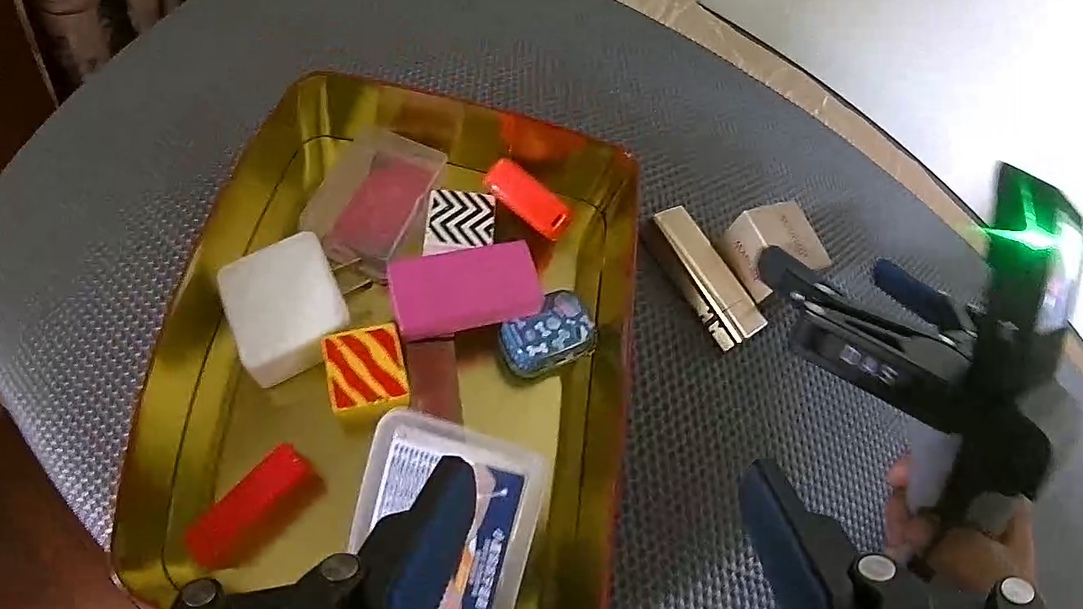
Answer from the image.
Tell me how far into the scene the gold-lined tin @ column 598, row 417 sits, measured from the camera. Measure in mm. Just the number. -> 204
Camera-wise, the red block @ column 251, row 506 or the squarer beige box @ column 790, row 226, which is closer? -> red block
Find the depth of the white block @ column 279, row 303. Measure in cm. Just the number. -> 17
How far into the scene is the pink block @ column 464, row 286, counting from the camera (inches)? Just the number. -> 8
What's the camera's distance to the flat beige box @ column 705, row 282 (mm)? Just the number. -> 269
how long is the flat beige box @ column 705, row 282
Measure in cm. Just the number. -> 8
